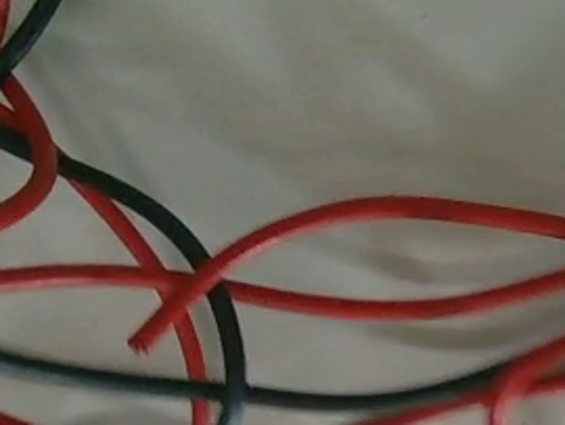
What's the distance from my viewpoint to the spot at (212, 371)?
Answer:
Roughly 14 centimeters from the viewpoint.
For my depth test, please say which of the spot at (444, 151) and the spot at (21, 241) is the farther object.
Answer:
The spot at (21, 241), by depth.
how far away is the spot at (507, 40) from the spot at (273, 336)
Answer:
Around 6 centimeters.
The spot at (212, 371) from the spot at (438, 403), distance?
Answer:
About 4 centimeters, straight-line.
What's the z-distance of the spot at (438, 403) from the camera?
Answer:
Maybe 13 centimeters.
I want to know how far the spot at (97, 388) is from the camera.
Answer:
16 centimeters.
